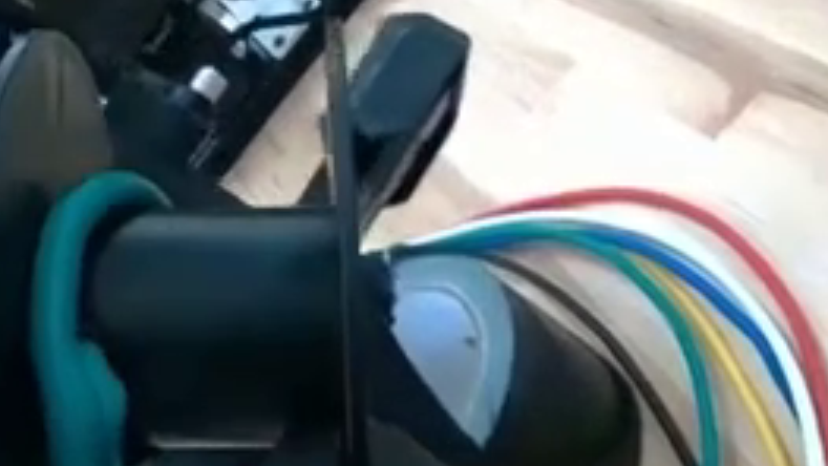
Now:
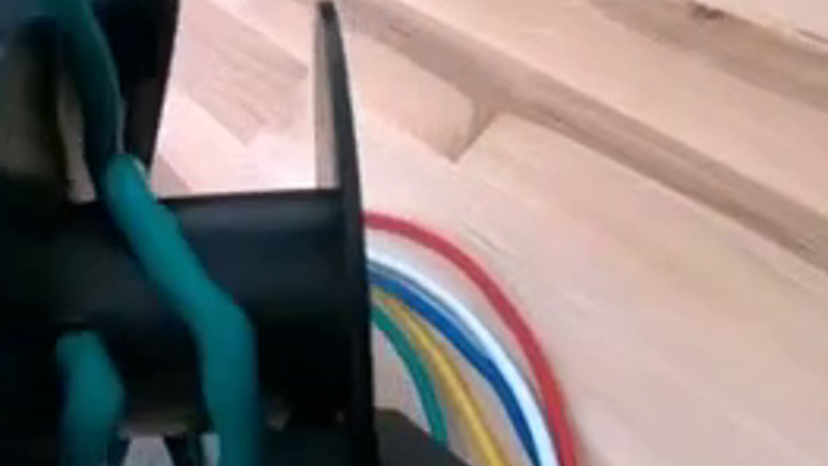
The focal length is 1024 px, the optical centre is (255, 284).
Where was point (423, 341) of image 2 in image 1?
[682, 299]
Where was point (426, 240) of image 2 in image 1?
[684, 211]
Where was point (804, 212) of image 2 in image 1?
out of view
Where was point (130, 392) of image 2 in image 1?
moved
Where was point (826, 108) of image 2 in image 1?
out of view
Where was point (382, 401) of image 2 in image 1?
[644, 354]
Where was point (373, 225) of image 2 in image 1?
[634, 198]
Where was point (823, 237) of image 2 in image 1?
out of view
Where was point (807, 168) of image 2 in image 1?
out of view
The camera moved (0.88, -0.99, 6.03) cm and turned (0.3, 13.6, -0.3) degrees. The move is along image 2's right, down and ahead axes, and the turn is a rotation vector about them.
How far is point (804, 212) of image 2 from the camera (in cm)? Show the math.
Match in image 1: out of view, so can't triangulate
Estimated depth ≈ 27.4 cm
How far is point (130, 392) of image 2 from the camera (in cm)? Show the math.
Match in image 1: it moved, so can't triangulate
Estimated depth ≈ 11.4 cm
